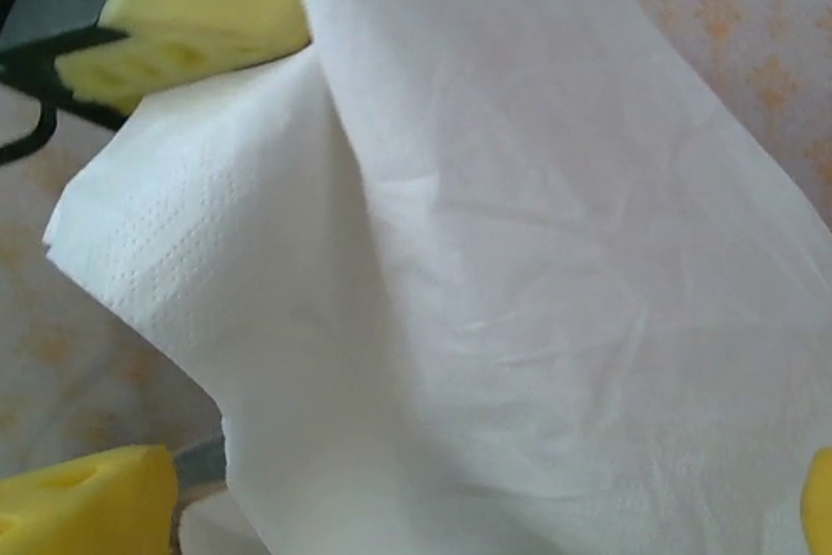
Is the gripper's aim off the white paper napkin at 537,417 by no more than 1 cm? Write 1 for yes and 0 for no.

0

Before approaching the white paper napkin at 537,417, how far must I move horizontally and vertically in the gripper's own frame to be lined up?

right: 1.0 cm / down: 2.3 cm

